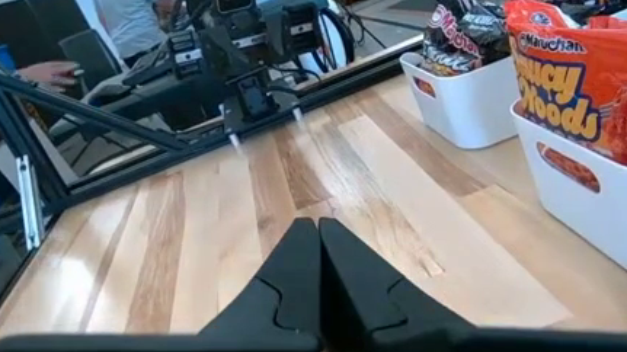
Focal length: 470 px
the Fire Noodle packet at x=617, y=83 lateral position vs fingertips:
Right by 16.1 cm.
fingers to the Fire Noodle packet at x=617, y=83 forward along the gripper's pointing direction:
13.0 cm.
